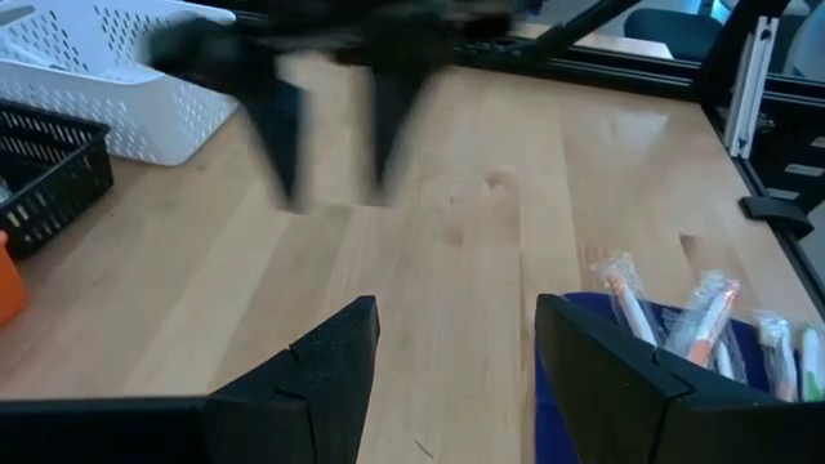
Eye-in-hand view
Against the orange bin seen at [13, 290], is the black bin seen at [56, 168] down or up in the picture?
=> up
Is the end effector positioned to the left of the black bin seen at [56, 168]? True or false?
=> false
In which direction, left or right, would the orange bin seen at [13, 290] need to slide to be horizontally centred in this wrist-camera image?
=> right
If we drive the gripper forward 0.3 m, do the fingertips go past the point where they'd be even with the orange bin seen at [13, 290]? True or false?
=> true
